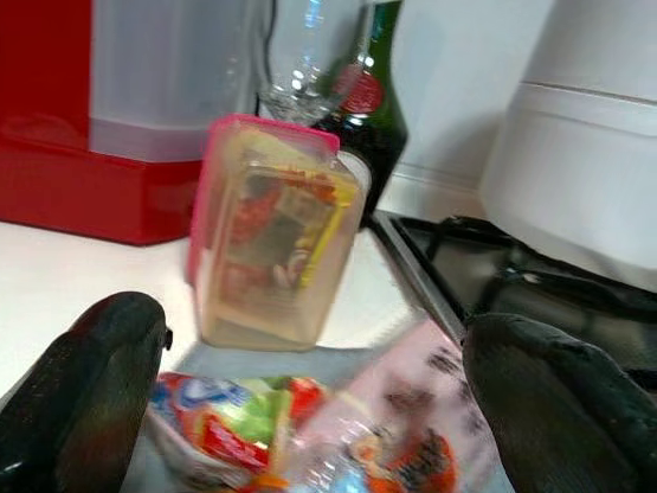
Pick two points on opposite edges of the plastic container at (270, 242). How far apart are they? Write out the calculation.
Physical size ~ 10.5 cm
Edge pixels: (249, 347), (295, 126)
Apparent size = sqrt((295 - 249)**2 + (347 - 126)**2) = 226 px
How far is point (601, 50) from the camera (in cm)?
27.2
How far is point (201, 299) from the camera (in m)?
0.215
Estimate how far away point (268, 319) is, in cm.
21.2
